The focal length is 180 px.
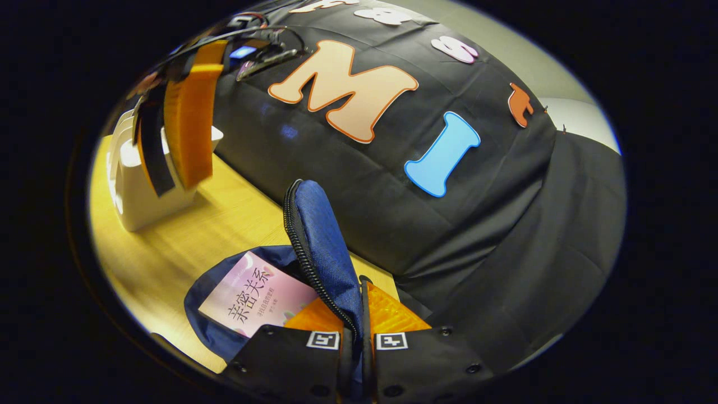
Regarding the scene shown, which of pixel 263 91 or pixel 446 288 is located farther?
pixel 446 288

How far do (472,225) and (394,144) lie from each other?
433 mm

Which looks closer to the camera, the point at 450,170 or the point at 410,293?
the point at 450,170

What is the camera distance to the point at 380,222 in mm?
570

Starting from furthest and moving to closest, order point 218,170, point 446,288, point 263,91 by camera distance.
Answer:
point 446,288 > point 218,170 > point 263,91

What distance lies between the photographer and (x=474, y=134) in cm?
47.2

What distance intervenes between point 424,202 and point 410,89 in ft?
1.336

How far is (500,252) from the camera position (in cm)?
58.7

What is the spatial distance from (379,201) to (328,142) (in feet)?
0.823

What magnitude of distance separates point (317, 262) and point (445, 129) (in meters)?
0.566

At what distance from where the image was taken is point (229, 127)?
1.524ft

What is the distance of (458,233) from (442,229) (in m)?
0.077

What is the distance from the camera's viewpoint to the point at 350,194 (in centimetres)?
53.9

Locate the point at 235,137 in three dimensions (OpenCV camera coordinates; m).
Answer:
(-0.437, -0.276, 0.478)

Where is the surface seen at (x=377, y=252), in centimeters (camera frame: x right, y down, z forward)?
(6.4, 18.2, 61.1)

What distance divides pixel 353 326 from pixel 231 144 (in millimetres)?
693

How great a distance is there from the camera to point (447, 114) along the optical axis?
17.72 inches

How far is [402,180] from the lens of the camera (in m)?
0.522

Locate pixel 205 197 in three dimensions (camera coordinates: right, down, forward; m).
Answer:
(-0.398, -0.028, 0.338)

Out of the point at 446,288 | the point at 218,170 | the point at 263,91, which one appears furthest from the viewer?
the point at 446,288

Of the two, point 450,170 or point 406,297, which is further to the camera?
point 406,297

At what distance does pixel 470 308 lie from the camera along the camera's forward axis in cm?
54.2

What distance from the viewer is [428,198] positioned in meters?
0.539
